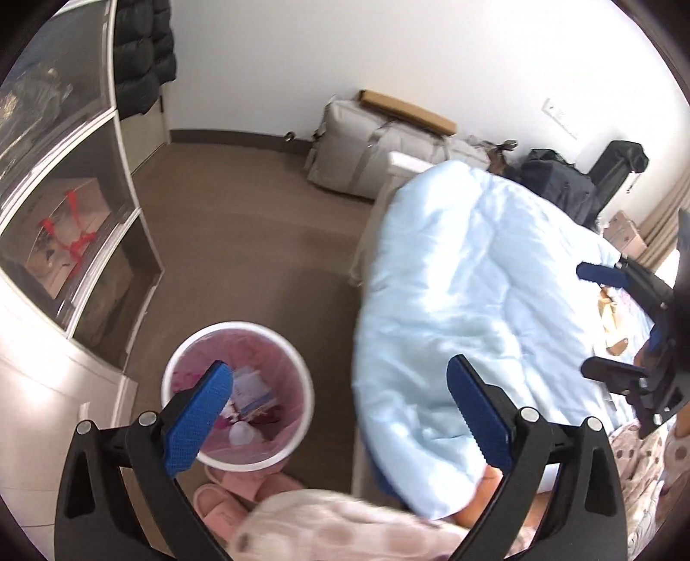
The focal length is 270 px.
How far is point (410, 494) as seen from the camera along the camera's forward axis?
16.7cm

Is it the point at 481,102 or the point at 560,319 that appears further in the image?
the point at 481,102

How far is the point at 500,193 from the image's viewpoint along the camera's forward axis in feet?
1.497

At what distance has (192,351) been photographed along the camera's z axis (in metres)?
0.416

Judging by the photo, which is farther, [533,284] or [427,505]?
[533,284]

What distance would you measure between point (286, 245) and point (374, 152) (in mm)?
474

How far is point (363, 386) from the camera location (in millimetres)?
265

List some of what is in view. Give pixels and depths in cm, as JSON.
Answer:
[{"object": "grey bag", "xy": [366, 147], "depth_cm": 87.1}, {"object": "white trash bin", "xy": [297, 376], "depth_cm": 43.7}]

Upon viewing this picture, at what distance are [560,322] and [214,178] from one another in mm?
1299

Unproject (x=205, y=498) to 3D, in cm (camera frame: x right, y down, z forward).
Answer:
(-32.4, 50.2, 42.2)

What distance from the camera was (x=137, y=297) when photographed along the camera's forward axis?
0.655 metres

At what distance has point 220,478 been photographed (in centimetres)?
46.0

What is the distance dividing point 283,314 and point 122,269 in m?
0.540

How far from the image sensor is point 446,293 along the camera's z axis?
0.328 m

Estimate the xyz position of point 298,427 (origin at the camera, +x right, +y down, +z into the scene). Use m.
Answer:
(-0.068, 0.222, 0.379)

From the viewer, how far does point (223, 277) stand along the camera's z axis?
79.9 cm

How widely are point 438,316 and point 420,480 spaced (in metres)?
0.188
